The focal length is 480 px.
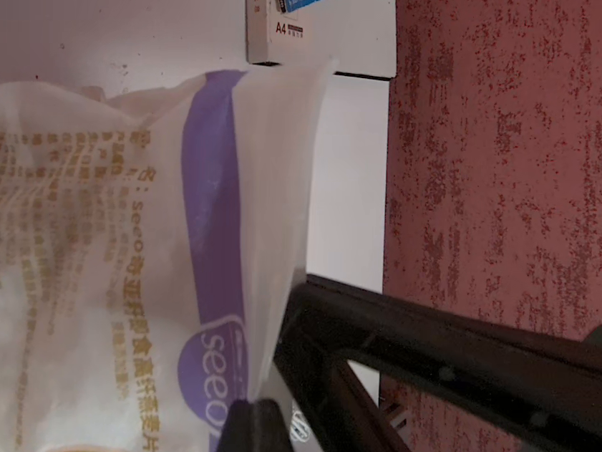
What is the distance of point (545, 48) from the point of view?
1.678 ft

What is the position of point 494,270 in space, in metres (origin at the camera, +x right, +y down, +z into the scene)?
(0.208, 0.040, 0.567)

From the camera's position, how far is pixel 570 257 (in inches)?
20.56

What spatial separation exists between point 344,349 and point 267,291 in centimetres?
1.9

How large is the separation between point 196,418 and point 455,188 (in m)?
0.522

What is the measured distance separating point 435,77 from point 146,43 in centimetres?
40.0

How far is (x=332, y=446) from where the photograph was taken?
106mm

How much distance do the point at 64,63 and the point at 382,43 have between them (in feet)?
1.156

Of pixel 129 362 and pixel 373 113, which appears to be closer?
pixel 129 362

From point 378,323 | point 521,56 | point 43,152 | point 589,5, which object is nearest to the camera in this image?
point 378,323

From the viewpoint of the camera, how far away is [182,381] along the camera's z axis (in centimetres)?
10.7

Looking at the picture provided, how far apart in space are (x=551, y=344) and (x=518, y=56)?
497mm

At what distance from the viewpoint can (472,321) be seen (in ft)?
0.352

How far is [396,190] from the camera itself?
0.626 meters

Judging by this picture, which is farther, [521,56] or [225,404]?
[521,56]

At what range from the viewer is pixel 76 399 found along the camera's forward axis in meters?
0.114

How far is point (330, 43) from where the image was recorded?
419mm

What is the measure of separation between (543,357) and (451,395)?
2.1cm

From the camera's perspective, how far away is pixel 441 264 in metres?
0.602

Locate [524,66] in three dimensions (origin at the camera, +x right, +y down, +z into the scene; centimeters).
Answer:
(23.8, -16.3, 52.6)

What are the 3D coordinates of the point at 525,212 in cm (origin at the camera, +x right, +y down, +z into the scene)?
(23.4, -1.8, 54.2)

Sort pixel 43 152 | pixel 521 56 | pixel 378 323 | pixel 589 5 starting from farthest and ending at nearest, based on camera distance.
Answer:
pixel 521 56 > pixel 589 5 > pixel 43 152 > pixel 378 323

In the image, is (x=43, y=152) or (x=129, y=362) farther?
(x=43, y=152)
